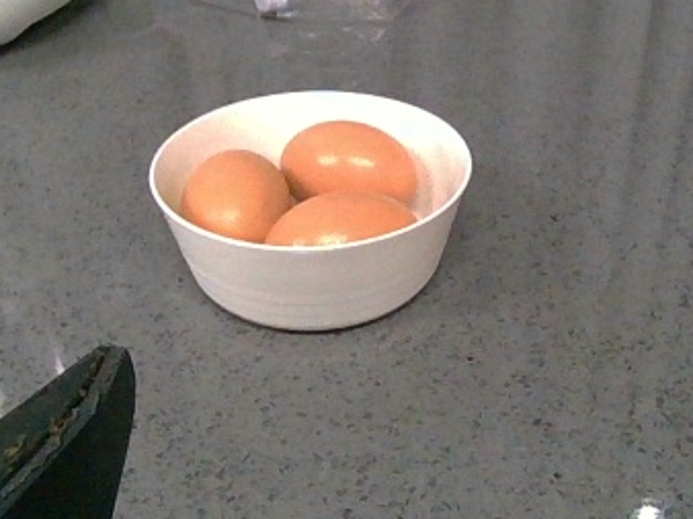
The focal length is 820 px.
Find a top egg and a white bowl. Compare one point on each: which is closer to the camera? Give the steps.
Top egg: at (339, 154), depth ≈ 32.4 cm
White bowl: at (290, 288), depth ≈ 26.9 cm
Comparison: 26.9 < 32.4
Closer: white bowl
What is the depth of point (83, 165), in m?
0.395
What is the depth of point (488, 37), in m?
0.552
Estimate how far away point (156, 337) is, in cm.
28.8
